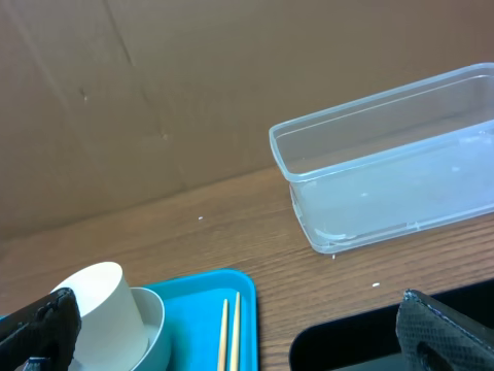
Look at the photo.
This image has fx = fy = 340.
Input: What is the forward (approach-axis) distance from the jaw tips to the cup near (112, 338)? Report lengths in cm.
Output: About 12.6 centimetres
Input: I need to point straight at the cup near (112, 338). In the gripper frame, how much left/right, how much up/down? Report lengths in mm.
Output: Left by 105 millimetres, down by 161 millimetres
